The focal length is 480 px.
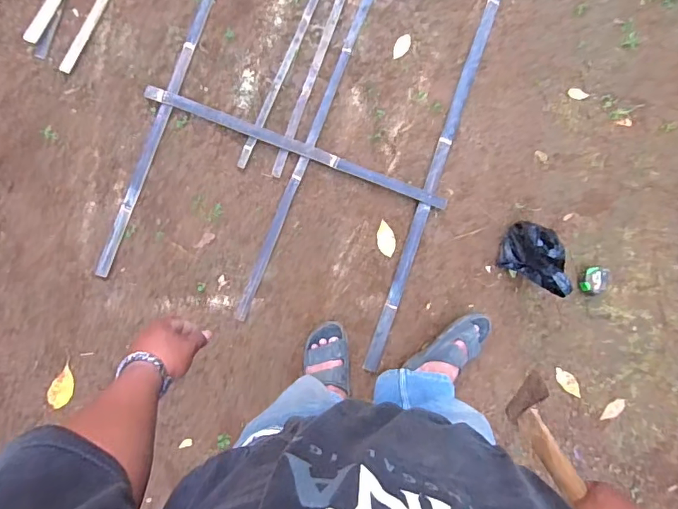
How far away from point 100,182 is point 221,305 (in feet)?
1.569

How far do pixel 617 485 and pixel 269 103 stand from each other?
56.66 inches

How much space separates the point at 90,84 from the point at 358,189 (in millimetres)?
806

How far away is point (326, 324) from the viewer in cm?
128.6

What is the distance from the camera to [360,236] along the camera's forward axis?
1.351 metres

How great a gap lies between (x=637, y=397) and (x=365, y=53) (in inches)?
49.48

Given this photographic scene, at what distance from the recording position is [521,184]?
1395mm

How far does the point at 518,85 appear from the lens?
4.656ft

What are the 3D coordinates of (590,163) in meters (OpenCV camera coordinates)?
(0.749, -0.272, 1.419)

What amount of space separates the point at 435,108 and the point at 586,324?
2.486 ft

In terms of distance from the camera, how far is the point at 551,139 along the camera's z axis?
140.9 cm

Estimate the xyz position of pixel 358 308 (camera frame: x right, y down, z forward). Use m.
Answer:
(0.054, 0.151, 1.335)

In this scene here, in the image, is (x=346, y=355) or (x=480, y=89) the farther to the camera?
(x=480, y=89)

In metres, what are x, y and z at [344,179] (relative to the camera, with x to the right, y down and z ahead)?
(0.017, -0.213, 1.356)

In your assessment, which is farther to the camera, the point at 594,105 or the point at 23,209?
the point at 594,105

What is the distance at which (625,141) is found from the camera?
4.735 feet

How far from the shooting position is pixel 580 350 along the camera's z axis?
1.348 meters

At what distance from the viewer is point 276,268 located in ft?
4.391

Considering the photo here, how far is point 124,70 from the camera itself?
1.350m

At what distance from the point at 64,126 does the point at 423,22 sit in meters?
1.080
